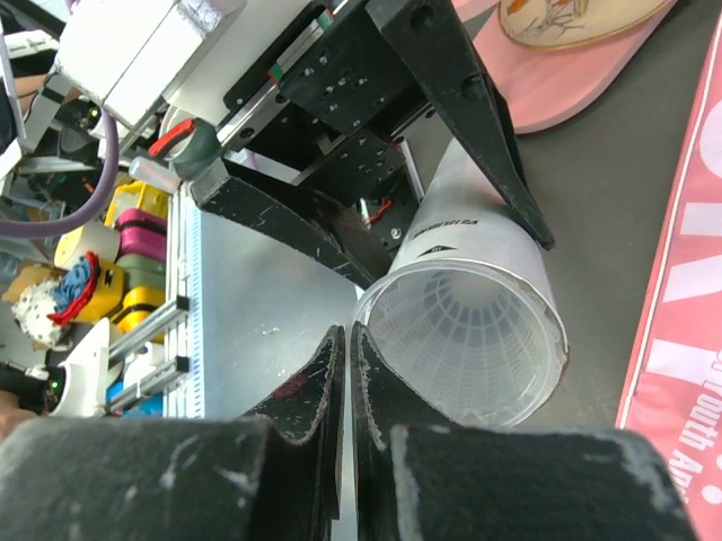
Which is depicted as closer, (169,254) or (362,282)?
(362,282)

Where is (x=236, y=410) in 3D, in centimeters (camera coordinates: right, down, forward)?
(-18.6, 20.4, 65.7)

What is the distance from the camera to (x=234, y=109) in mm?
165

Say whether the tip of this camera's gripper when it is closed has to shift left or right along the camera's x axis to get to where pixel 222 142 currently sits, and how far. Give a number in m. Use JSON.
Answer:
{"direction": "left", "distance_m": 0.049}

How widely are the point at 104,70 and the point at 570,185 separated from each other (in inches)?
16.81

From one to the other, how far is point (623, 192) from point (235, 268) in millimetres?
586

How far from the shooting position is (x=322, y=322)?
0.595 metres

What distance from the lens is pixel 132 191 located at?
2.702 metres

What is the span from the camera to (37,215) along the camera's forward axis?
3.238 meters

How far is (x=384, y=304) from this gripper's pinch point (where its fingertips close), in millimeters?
17

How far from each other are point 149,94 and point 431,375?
0.129m

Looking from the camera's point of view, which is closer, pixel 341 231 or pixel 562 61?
pixel 341 231

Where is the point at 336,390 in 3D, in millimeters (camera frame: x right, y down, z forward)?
(-5, 25, 94)

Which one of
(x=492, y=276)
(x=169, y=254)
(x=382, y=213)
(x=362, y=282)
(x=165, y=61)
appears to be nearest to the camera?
(x=165, y=61)

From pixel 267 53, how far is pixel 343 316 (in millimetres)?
443

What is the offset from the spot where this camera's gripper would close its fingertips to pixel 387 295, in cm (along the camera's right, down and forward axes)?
(1.3, -1.2, 0.8)

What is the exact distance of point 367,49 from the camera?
0.500 feet

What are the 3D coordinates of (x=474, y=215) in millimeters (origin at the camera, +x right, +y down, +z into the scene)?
(45, -23, 175)

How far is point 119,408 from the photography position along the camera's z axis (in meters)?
0.855

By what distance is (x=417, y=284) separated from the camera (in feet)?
0.544

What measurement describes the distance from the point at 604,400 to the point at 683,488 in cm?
7.8

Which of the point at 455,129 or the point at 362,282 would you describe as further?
the point at 362,282

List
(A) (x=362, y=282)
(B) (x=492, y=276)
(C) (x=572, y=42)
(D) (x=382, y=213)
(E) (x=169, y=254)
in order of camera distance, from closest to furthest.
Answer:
1. (B) (x=492, y=276)
2. (A) (x=362, y=282)
3. (C) (x=572, y=42)
4. (D) (x=382, y=213)
5. (E) (x=169, y=254)

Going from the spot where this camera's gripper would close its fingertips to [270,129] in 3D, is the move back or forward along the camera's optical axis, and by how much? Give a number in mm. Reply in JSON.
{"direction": "forward", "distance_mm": 37}

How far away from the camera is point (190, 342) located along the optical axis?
2.574ft

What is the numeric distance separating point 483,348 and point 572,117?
15.07 inches

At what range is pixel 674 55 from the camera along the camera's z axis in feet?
1.328
